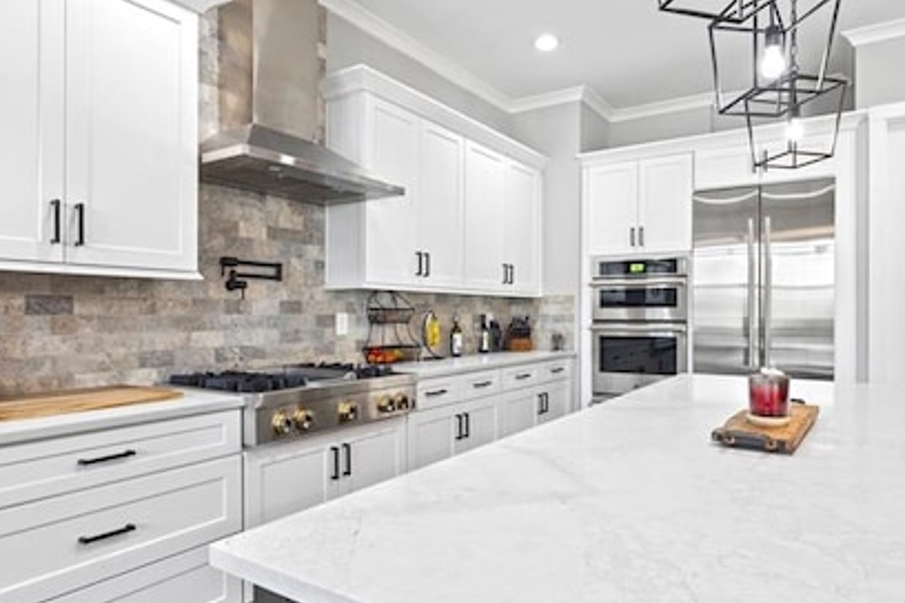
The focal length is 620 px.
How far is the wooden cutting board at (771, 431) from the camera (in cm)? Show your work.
Opposite edges: (713, 430), (812, 430)
Real span ≈ 21.4 cm
Span in the image = 812 − 713 = 99 px
Distance from the camera = focal length × real span ÷ span in the image = 620 × 21.4 ÷ 99 = 134.0 cm
